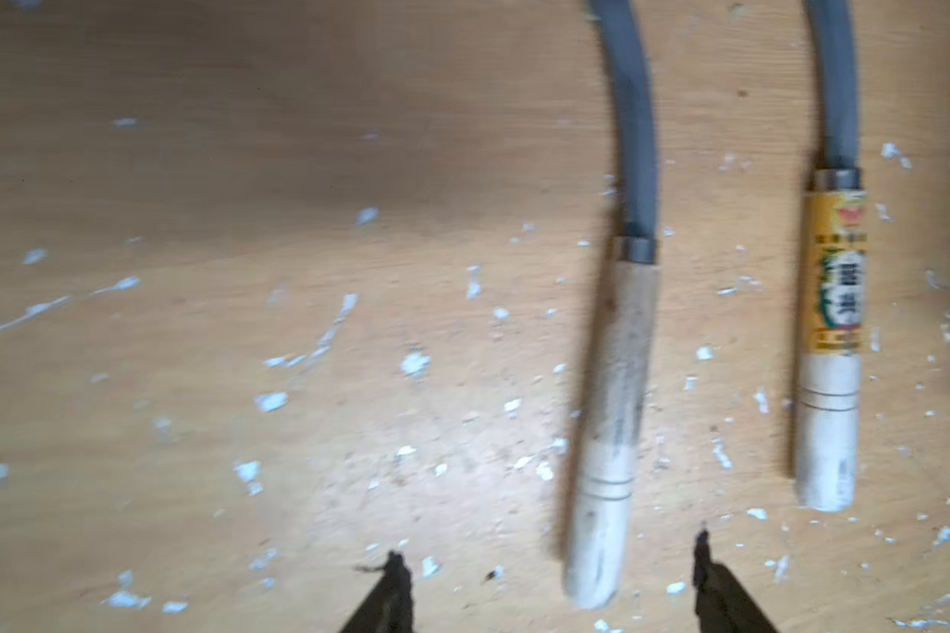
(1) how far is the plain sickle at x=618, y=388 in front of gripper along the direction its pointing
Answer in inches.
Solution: 3.7 inches
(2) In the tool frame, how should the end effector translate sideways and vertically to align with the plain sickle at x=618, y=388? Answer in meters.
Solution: right: 0.027 meters, then down: 0.027 meters
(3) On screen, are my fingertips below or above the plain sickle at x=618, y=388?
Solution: below
